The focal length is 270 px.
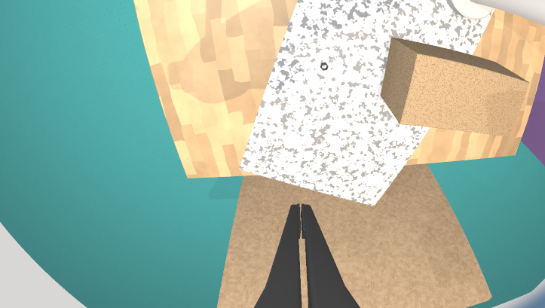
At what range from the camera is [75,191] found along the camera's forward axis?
1.830 metres

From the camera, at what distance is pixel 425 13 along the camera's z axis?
0.957ft

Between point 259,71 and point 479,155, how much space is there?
17.24 inches

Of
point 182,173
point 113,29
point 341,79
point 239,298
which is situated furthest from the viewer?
point 182,173

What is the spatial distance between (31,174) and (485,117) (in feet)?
9.570

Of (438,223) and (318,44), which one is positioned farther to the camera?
(438,223)

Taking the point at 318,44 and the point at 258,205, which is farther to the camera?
the point at 258,205

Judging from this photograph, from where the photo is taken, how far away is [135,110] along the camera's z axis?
1369 mm

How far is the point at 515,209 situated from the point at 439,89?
8.165 feet

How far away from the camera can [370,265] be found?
0.626 meters

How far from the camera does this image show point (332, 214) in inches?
31.06

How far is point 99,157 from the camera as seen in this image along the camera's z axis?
1591mm

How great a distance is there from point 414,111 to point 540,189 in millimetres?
2565

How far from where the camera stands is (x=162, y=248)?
7.062ft

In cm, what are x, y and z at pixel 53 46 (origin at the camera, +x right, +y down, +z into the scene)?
(-129.1, -62.9, 113.2)

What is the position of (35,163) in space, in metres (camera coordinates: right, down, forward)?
(-2.041, 0.083, 1.694)

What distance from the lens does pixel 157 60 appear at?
0.360 meters
